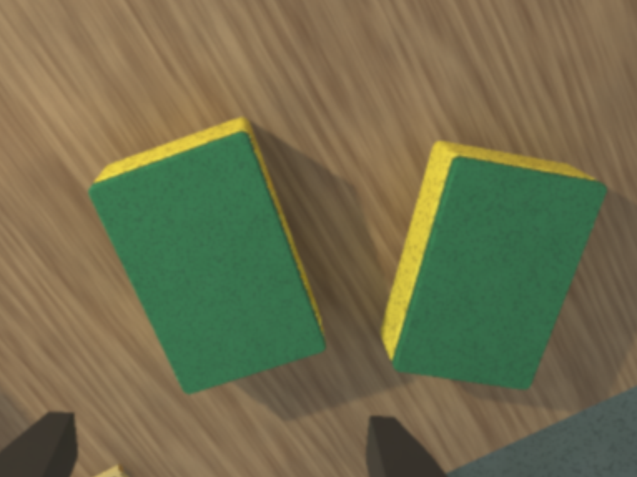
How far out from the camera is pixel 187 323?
250 millimetres

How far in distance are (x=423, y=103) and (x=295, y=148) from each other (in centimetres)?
5.5

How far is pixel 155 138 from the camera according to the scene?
253mm

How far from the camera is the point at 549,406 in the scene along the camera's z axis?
1.062ft

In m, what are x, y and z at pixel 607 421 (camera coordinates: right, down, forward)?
(0.322, 0.205, 0.742)

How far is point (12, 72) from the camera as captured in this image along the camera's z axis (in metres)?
0.237

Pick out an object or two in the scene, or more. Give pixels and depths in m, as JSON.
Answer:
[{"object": "sponge", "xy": [210, 256], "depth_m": 0.240}]

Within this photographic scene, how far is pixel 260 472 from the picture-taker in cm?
32.1

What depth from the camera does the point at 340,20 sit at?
0.801ft

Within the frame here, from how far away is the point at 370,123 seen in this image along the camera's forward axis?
261mm

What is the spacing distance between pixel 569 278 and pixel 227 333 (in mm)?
139

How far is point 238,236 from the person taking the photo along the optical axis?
0.782 ft

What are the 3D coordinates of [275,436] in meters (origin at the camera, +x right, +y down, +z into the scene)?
(-0.022, 0.098, 0.314)
